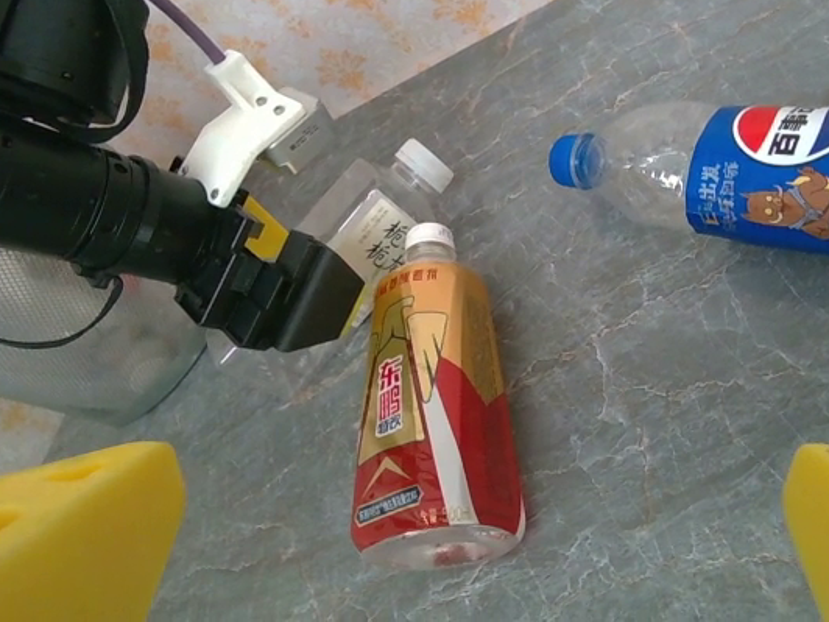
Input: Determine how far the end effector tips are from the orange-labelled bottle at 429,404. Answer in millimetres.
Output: The orange-labelled bottle at 429,404 is 181 mm away.
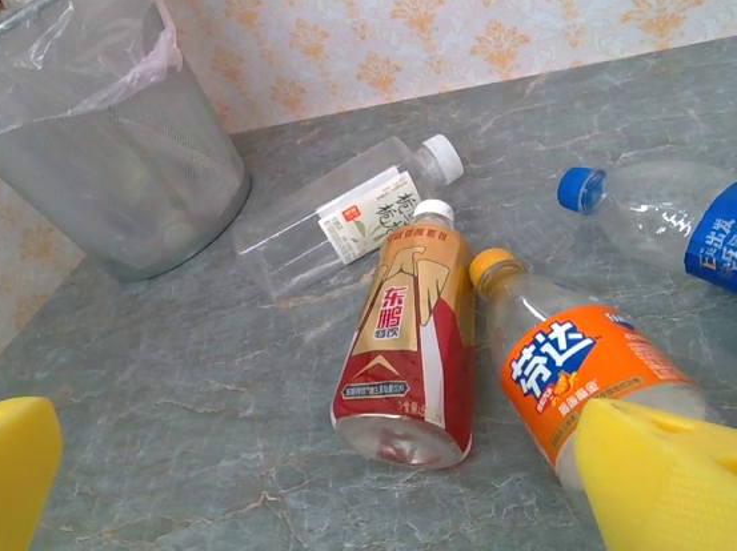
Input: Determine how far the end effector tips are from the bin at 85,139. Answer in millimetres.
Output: The bin at 85,139 is 444 mm away.
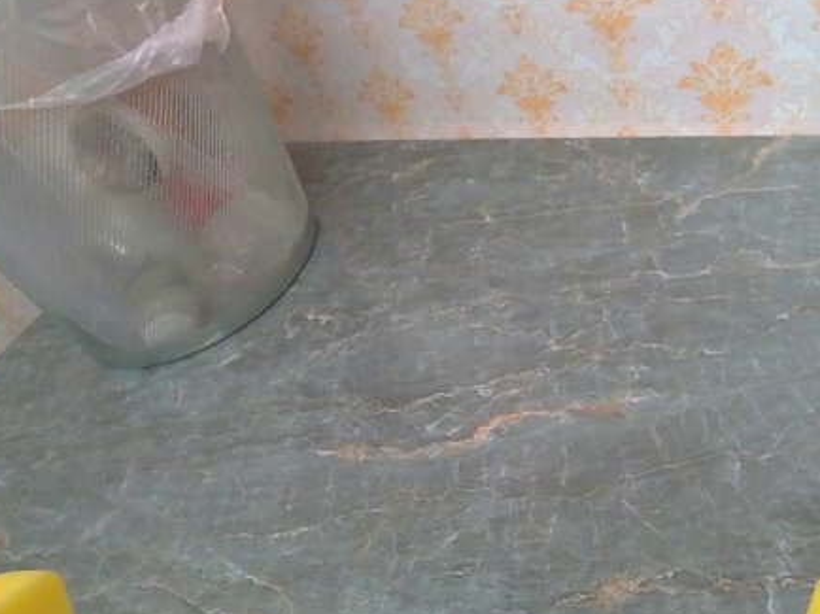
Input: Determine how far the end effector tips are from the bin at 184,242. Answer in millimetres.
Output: The bin at 184,242 is 423 mm away.
